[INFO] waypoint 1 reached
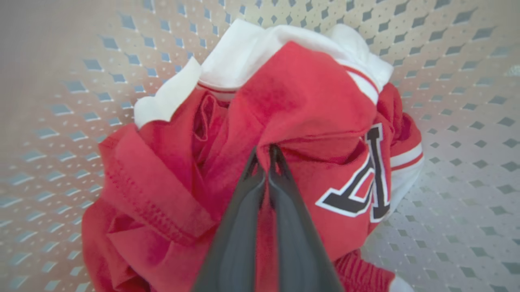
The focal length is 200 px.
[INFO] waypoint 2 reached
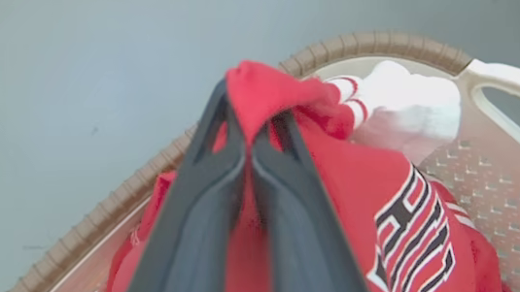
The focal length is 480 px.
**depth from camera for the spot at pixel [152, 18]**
36.6 cm

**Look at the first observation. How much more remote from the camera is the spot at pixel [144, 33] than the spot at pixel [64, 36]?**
2.6 cm

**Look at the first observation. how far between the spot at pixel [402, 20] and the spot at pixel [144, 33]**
12.9 cm

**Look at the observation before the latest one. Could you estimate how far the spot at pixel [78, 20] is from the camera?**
6.7 cm

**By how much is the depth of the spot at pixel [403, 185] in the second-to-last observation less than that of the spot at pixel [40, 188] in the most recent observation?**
18.0 cm

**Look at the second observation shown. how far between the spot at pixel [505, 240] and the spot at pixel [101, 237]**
21.4 cm

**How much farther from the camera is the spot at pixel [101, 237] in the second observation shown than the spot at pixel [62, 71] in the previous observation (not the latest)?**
11.2 cm

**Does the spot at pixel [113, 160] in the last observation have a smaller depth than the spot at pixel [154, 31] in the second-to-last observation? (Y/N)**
N

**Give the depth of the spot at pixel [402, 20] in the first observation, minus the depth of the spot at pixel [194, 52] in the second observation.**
-26.0 cm

